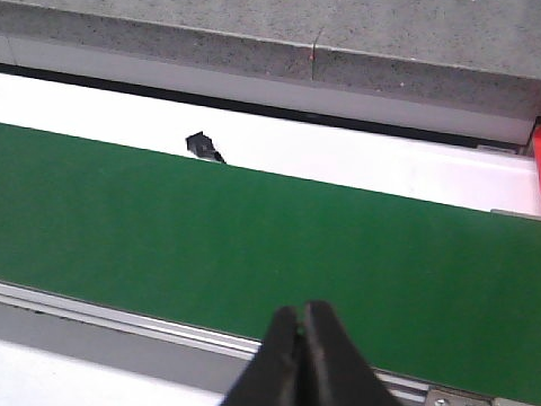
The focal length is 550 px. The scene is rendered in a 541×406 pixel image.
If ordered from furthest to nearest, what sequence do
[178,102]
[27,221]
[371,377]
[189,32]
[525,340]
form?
[178,102] > [189,32] > [27,221] > [525,340] > [371,377]

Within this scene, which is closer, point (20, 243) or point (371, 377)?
point (371, 377)

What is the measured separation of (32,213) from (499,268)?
0.323 metres

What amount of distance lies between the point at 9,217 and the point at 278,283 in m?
0.198

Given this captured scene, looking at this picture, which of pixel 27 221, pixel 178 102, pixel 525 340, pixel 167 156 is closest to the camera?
pixel 525 340

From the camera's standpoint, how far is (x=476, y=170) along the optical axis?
1.780 ft

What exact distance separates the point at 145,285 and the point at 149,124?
28.8 cm

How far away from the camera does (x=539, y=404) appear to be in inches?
11.49

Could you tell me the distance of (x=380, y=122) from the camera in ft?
1.923

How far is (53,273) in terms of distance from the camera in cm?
36.0

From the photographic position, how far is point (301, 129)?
594 millimetres

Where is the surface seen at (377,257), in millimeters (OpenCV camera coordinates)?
(71, 37, 368)

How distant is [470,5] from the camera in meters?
0.600

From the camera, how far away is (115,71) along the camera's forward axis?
0.636 meters

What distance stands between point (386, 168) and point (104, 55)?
0.334 m

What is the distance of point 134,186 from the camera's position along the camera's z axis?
421 millimetres

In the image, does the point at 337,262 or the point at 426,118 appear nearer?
the point at 337,262

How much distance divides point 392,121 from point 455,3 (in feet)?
0.504

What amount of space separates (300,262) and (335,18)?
314 millimetres

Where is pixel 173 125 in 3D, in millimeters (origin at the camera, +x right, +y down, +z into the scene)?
(-104, -83, 600)

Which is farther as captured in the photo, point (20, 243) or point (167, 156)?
point (167, 156)

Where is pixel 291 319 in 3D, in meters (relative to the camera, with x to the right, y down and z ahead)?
(0.004, 0.022, 0.103)

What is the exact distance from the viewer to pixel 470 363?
311 mm
